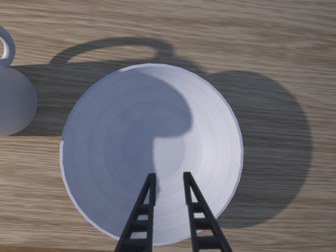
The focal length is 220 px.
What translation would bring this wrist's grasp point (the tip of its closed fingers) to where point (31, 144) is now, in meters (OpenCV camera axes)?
(-0.170, -0.007, 0.142)

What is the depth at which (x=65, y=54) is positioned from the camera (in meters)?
0.274

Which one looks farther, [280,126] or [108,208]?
[280,126]

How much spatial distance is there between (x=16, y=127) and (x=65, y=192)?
3.83 inches

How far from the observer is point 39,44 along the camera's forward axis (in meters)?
0.271

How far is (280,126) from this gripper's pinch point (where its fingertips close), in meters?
0.225

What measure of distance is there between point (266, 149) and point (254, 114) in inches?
1.98

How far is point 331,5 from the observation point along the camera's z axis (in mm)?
296

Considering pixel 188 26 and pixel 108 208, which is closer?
pixel 108 208

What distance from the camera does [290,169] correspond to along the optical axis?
301 millimetres

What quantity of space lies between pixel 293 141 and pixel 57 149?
0.308m

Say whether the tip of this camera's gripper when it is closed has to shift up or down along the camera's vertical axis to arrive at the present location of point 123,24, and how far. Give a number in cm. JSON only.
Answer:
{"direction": "up", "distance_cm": 15.6}

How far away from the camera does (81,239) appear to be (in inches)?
11.20

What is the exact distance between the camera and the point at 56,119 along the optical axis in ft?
0.906

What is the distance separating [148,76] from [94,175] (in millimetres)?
130

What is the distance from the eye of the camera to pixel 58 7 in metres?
0.271

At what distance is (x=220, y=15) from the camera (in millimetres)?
286

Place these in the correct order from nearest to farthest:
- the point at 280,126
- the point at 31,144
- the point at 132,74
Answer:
the point at 132,74 → the point at 31,144 → the point at 280,126

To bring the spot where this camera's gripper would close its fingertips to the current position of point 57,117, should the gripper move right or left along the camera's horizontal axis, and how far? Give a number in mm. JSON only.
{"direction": "left", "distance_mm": 138}

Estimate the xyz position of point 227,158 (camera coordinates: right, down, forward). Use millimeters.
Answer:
(68, 38, 257)

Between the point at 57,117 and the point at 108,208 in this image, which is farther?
the point at 57,117

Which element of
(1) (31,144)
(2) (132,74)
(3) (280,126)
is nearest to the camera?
(2) (132,74)

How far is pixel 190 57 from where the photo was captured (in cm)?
28.5

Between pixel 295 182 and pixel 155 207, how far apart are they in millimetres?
193

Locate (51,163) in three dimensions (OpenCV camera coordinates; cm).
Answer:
(-14.6, 4.8, 27.8)

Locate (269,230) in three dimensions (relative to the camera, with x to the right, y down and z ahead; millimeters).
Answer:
(138, 142, 302)

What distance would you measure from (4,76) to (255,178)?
314 millimetres
